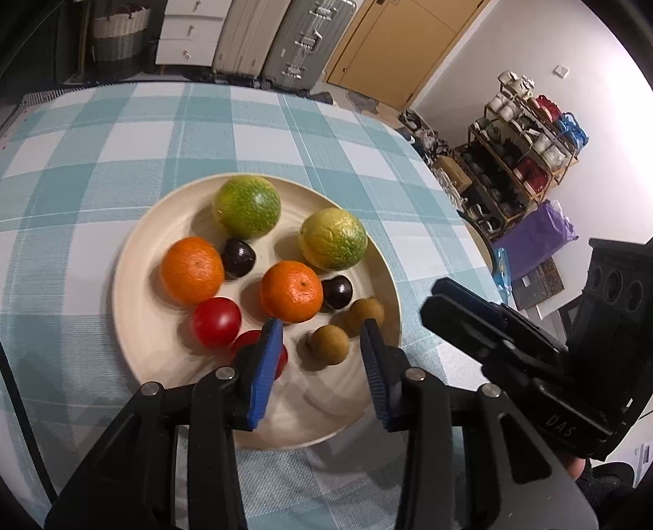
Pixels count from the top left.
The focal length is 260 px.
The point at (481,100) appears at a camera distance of 1.7 m.
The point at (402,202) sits 0.4 m from the camera.
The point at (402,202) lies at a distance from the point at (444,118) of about 2.4 m.
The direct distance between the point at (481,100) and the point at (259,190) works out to 2.5 m.
